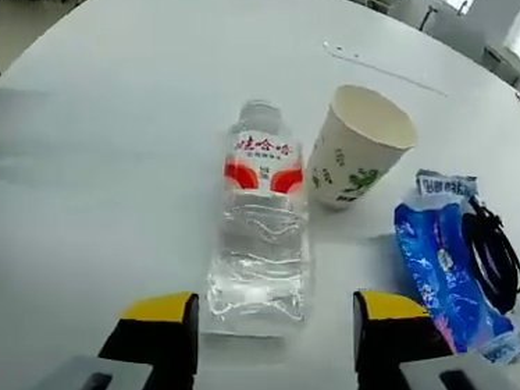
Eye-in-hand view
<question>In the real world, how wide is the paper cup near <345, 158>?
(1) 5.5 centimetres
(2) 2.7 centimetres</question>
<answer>(1)</answer>
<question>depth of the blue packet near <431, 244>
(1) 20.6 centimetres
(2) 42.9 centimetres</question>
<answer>(1)</answer>
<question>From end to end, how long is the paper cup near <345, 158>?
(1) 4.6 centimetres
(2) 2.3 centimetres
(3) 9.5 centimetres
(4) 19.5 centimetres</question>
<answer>(3)</answer>
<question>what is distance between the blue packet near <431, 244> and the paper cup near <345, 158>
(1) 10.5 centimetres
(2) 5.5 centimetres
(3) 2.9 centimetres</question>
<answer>(1)</answer>
